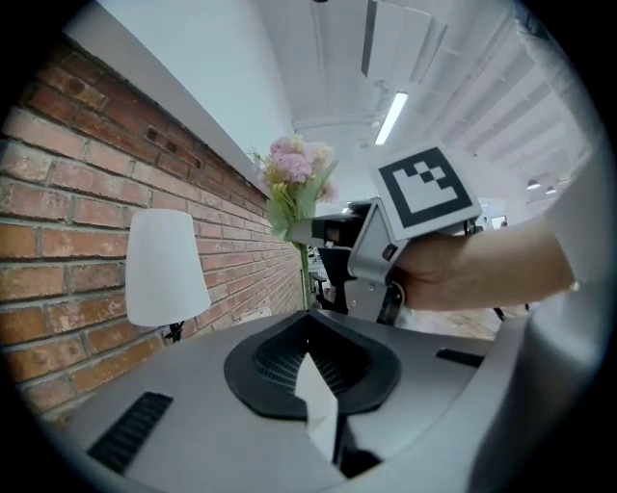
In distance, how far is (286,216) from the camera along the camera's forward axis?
182 mm

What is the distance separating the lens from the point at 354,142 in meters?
2.43

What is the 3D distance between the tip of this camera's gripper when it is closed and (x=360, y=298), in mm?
37

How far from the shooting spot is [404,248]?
0.271ft

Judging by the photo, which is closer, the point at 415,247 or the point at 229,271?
the point at 415,247

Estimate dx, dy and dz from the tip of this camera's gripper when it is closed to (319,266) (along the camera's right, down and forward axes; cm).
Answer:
(17.2, 28.3, 205.1)

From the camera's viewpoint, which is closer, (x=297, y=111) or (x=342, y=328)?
(x=342, y=328)

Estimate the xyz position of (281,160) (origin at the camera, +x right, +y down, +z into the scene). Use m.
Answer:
(-0.031, -0.097, 0.152)

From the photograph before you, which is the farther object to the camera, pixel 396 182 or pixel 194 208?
pixel 194 208

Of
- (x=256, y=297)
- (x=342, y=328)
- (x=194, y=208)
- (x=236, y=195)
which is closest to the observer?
(x=342, y=328)

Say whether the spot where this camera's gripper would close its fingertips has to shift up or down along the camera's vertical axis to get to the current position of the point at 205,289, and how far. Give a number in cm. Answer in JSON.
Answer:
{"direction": "down", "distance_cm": 3.2}

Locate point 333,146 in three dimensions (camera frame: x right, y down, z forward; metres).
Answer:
(0.517, -1.977, 2.605)

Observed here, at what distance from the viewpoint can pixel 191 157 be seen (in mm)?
354

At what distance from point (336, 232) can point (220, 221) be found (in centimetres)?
53.8

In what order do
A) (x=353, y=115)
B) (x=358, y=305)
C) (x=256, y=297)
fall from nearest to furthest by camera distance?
(x=358, y=305)
(x=256, y=297)
(x=353, y=115)

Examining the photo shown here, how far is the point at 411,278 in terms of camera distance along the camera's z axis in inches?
3.64

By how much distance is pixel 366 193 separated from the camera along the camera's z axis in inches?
125.83

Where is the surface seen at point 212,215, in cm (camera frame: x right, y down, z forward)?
(-34.8, -10.6, 47.2)

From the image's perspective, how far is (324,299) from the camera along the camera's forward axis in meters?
1.49

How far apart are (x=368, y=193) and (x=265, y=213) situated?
117.32 inches

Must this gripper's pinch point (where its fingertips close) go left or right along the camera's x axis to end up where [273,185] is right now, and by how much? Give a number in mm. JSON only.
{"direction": "left", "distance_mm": 49}

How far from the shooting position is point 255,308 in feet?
2.39

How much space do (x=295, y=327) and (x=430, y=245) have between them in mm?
104

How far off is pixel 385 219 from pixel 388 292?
0.06m

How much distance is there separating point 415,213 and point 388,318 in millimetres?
85

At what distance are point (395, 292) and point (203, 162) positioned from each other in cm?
63.2

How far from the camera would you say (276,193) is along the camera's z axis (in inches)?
6.56
